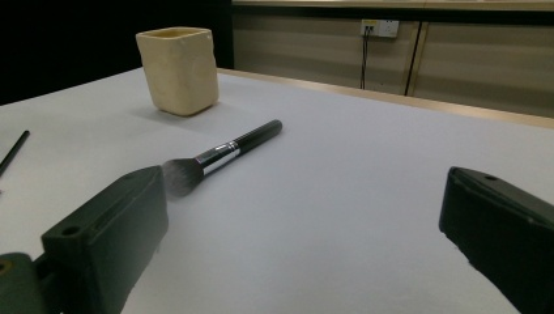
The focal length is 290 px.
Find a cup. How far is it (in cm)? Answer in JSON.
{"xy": [175, 49], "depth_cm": 35.6}
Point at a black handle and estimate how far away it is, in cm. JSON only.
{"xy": [256, 136], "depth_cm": 32.6}
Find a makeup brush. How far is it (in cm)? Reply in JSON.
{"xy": [186, 172], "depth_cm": 25.6}
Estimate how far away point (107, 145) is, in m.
0.342
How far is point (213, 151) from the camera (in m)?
0.291
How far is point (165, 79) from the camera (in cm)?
38.1
